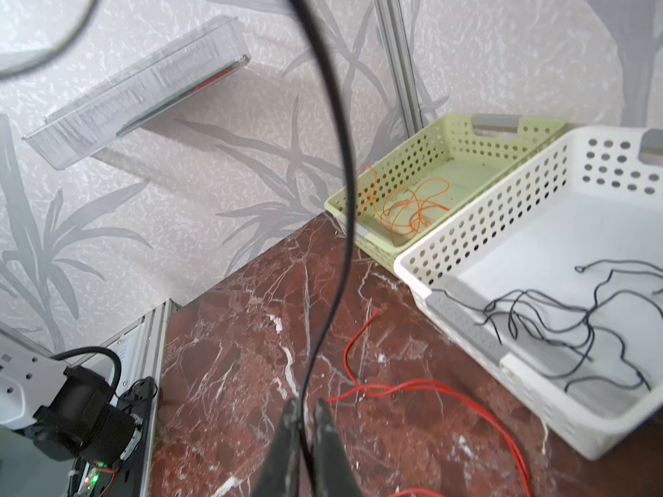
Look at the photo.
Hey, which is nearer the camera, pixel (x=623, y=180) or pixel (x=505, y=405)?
pixel (x=505, y=405)
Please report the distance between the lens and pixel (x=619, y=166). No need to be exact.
0.37 m
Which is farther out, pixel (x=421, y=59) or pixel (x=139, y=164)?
pixel (x=421, y=59)
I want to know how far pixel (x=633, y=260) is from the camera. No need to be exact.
0.33 m
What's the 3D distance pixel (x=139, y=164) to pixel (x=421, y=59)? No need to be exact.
0.61 m
